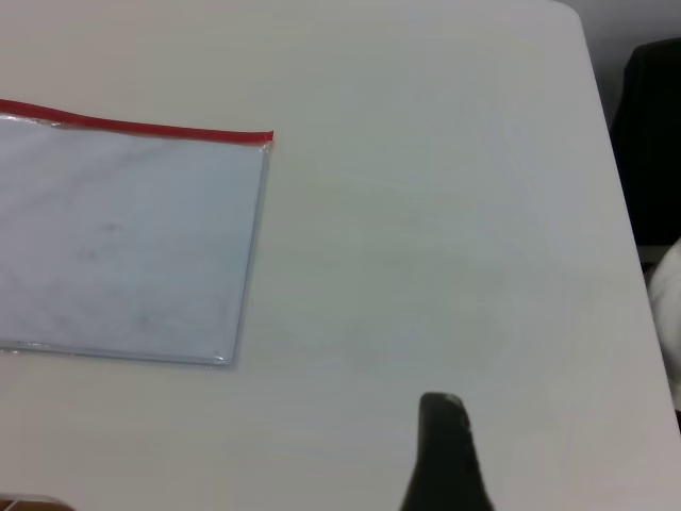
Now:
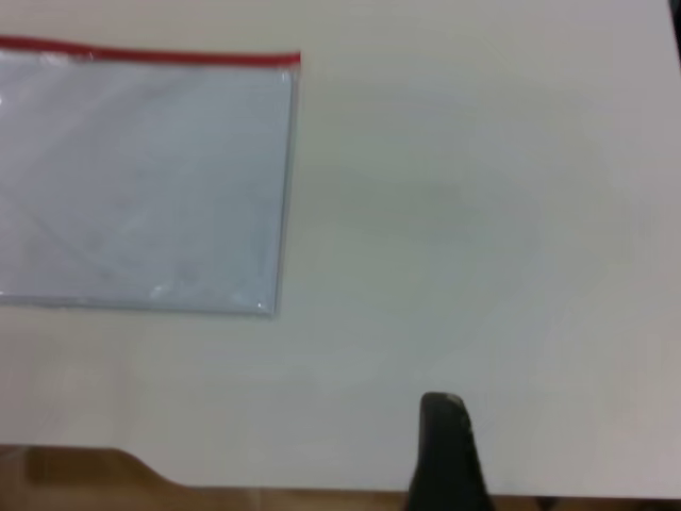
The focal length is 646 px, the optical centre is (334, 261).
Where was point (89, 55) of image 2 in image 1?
[77, 123]
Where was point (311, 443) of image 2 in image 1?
[258, 498]
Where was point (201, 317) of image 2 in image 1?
[156, 366]
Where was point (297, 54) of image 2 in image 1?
[270, 134]
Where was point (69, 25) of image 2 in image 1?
[60, 97]
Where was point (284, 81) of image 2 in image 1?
[256, 156]
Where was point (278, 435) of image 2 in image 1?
[224, 489]
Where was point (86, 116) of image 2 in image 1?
[65, 175]
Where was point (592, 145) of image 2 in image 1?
[539, 229]
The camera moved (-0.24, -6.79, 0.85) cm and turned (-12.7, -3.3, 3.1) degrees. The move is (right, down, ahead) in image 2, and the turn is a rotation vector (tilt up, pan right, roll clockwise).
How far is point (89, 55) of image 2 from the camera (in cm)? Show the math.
Same point in image 1: (77, 123)
Lens distortion: small
Without the rotation = (77, 123) rotated by (12.7, 3.3, -3.1) degrees = (91, -17)
Shift in y = -17 - 55 = -72 px
Pixels from centre = -17 - 261 = -278 px
Depth = (focal length · move down - pixels from centre · move ahead) / shift = (646 · (-6.79) - (-278) · 0.85) / (-72) = (-4386.34 - (-236.3)) / (-72) = -4150.04 / (-72) = 57.6 cm
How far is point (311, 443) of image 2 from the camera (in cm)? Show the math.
Same point in image 1: (258, 498)
Lens distortion: small
Without the rotation = (258, 498) rotated by (12.7, 3.3, -3.1) degrees = (307, 347)
Shift in y = 347 - 443 = -96 px
Pixels from centre = 347 - 261 = 86 px
Depth = (focal length · move down - pixels from centre · move ahead) / shift = (646 · (-6.79) - 86 · 0.85) / (-96) = (-4386.34 - 73.1) / (-96) = -4459.44 / (-96) = 46.5 cm
